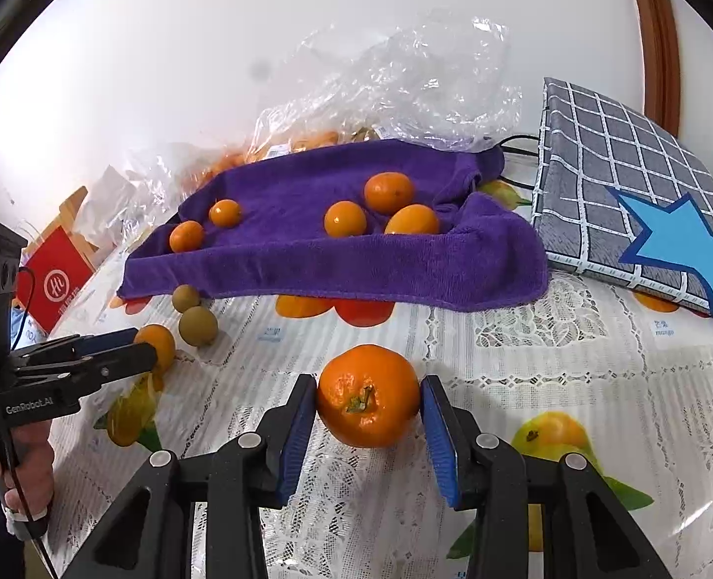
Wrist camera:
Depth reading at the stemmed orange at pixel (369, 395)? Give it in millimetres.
101
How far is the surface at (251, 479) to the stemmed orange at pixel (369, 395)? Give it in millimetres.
51
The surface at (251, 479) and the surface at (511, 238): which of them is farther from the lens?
surface at (511, 238)
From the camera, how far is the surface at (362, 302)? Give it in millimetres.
188
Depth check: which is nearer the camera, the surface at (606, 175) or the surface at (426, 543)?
surface at (426, 543)
